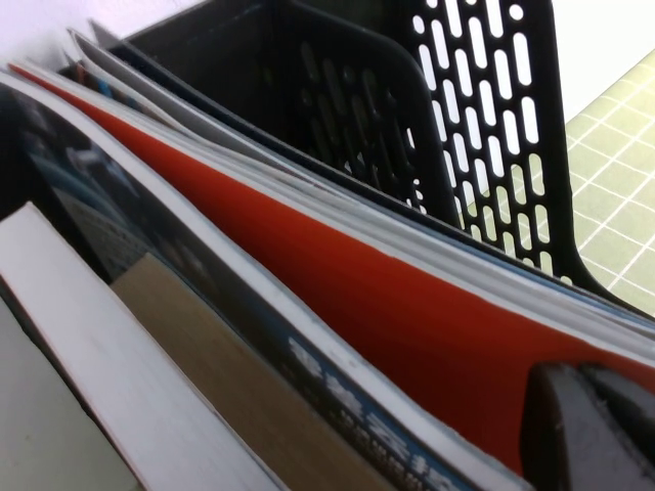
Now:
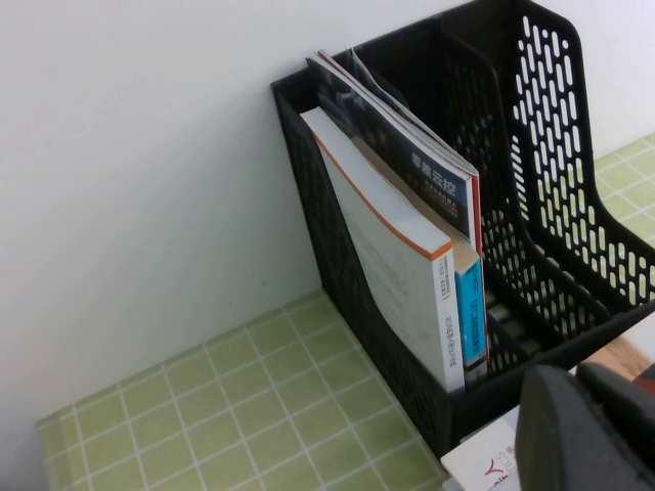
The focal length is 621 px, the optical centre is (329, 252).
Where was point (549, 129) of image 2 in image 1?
[479, 162]
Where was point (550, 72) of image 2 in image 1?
[481, 66]
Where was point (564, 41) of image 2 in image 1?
[514, 7]
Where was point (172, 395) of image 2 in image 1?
out of view
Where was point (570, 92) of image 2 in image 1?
[526, 98]
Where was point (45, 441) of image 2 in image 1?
out of view
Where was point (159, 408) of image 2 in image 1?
out of view
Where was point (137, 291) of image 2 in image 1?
out of view
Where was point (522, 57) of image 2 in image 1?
[422, 46]
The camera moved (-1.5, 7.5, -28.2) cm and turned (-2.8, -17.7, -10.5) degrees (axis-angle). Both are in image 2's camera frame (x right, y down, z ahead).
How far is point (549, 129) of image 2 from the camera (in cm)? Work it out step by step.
Same point in image 1: (479, 162)
Lens distortion: small
Corrected for the turn = (479, 162) rotated by (2.8, 17.7, 10.5) degrees = (728, 168)
Parallax in x = 728 - 549 = 179 px
Pixels from centre = 728 - 329 = 399 px
Depth = (focal length * move right - pixels from centre * move ahead) / parallax = (621 * (-1.5) - 399 * (-28.2)) / 179 = (-931.5 - (-11251.8)) / 179 = 10320.3 / 179 = 57.7 cm
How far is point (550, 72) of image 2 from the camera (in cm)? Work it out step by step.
Same point in image 1: (481, 66)
Lens distortion: small
Corrected for the turn = (481, 66) rotated by (2.8, 17.7, 10.5) degrees = (755, 57)
Parallax in x = 755 - 550 = 205 px
Pixels from centre = 755 - 329 = 426 px
Depth = (focal length * move right - pixels from centre * move ahead) / parallax = (621 * (-1.5) - 426 * (-28.2)) / 205 = (-931.5 - (-12013.2)) / 205 = 11081.7 / 205 = 54.1 cm
